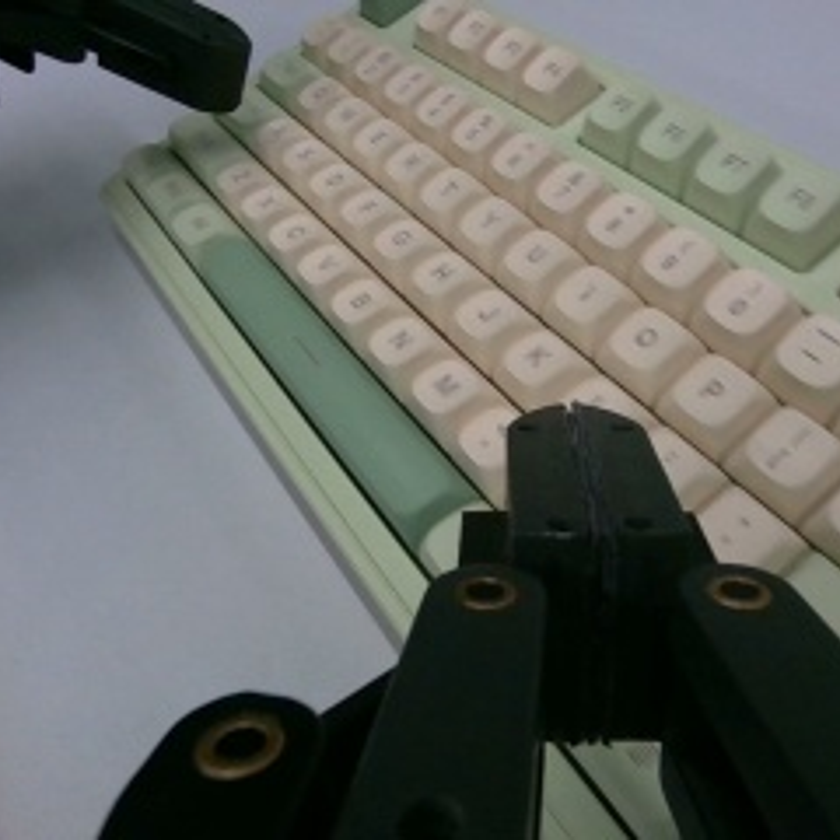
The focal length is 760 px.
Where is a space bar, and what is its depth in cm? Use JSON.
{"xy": [418, 491], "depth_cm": 15.5}
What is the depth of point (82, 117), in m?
0.336
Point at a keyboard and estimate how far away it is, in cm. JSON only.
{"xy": [470, 236], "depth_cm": 19.2}
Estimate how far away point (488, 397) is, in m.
0.164
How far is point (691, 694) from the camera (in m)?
0.067
